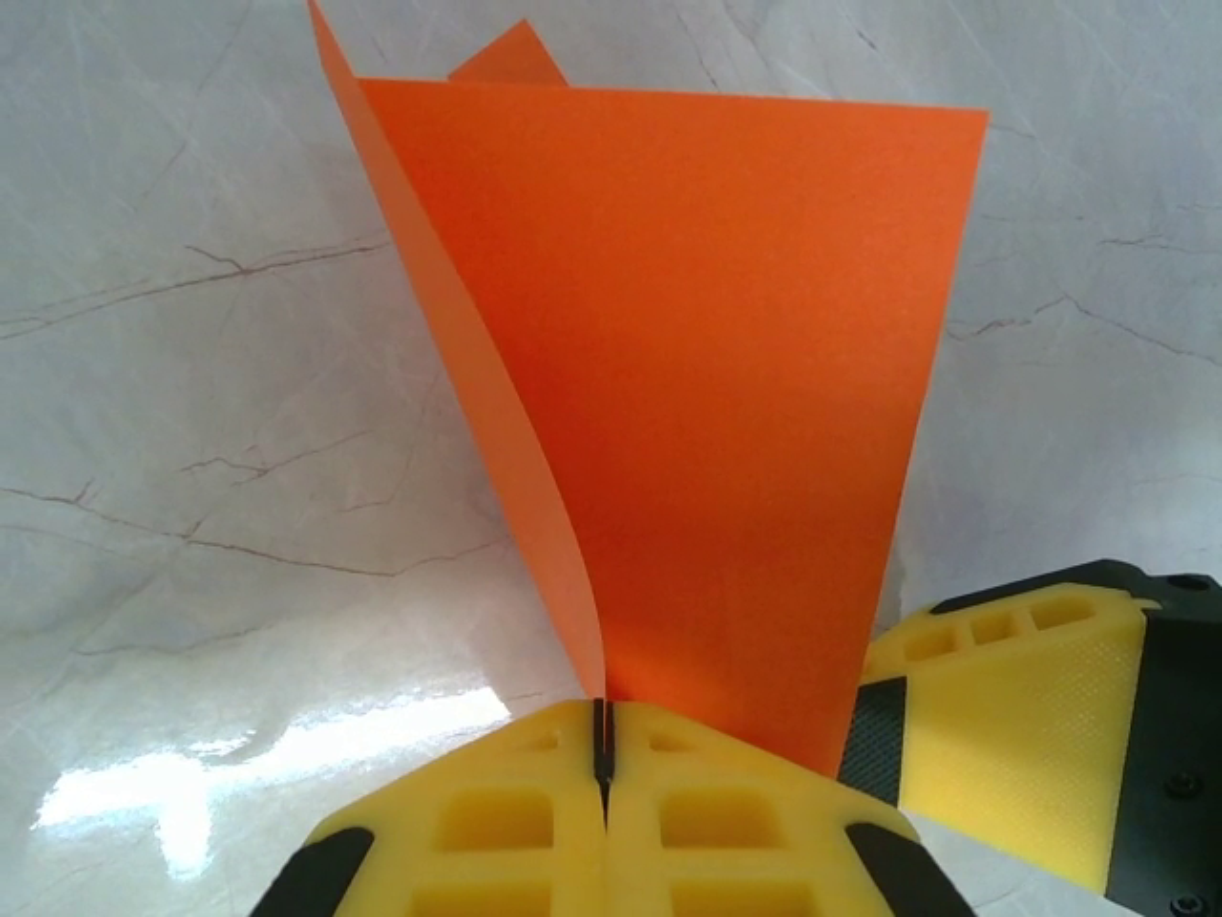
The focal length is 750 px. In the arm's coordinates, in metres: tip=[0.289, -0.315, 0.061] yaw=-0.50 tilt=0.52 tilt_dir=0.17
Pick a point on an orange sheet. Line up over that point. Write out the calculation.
Orange sheet: pixel (634, 295)
Going straight down, the gripper lands at: (504, 631)
Offset right in the picture ≈ 0.013 m
Offset up in the picture ≈ 0.056 m
Picture right, in the arm's axes = (cos(yaw), sin(yaw)) = (cos(-0.50), sin(-0.50)) = (0.878, -0.479)
Picture up, in the arm's axes = (-sin(yaw), cos(yaw)) = (0.479, 0.878)
Move = offset right × picture right + offset up × picture up = 0.013 × (0.878, -0.479) + 0.056 × (0.479, 0.878) = (0.038, 0.043) m
Goal = tip + move = (0.289, -0.315) + (0.038, 0.043) = (0.327, -0.272) m
Distance to move = √(0.038² + 0.043²) = 0.057 m
Lined up already (within 0.02 m)? 0.057 ≥ 0.02, so no
